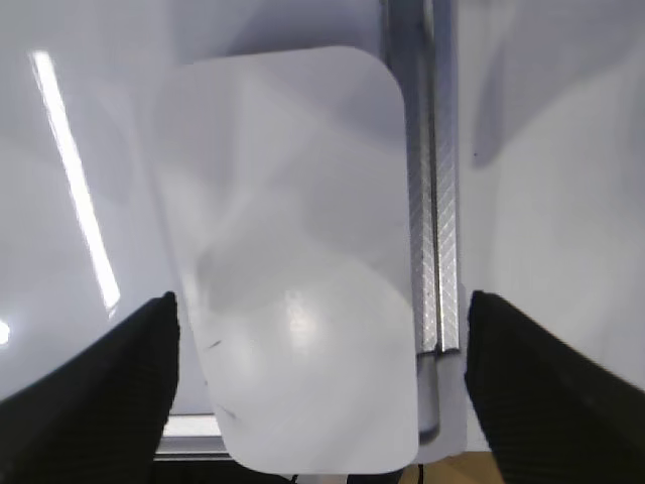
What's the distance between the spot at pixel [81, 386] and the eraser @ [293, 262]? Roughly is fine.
6 centimetres.
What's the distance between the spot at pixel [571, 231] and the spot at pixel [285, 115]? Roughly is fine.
11 centimetres.
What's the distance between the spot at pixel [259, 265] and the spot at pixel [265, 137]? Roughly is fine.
3 centimetres.
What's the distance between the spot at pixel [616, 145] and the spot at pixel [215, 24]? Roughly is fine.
12 centimetres.
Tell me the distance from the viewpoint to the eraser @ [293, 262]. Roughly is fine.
13 centimetres.
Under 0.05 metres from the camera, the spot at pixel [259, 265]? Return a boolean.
False
